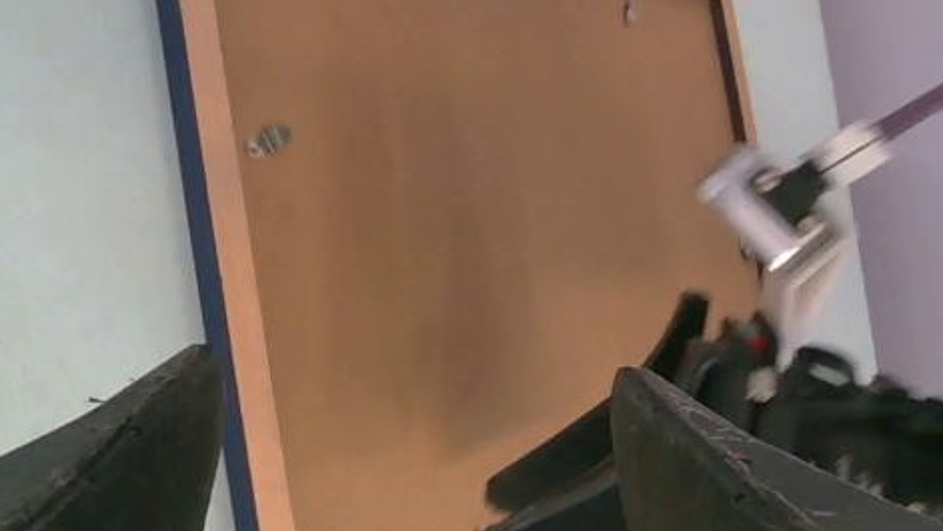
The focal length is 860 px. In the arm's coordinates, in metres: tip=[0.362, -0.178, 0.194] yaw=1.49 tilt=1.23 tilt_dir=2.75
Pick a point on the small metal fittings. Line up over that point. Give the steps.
Small metal fittings: at (267, 141)
Spot straight below the gripper: (54, 436)
Offset right in the picture ≈ 0.070 m
Offset up in the picture ≈ 0.120 m
Picture right, in the arm's axes = (cos(yaw), sin(yaw)) = (cos(1.49), sin(1.49)) = (0.081, 0.997)
Picture up, in the arm's axes = (-sin(yaw), cos(yaw)) = (-0.997, 0.081)
Move = offset right · picture right + offset up · picture up = 0.070 · (0.081, 0.997) + 0.120 · (-0.997, 0.081) = (-0.114, 0.080) m
New position = tip + move = (0.362, -0.178) + (-0.114, 0.080) = (0.248, -0.098) m
Length of the move = √((-0.114)² + 0.080²) = 0.139 m
Lined up to begin with (within 0.02 m)? 0.139 ≥ 0.02, so no
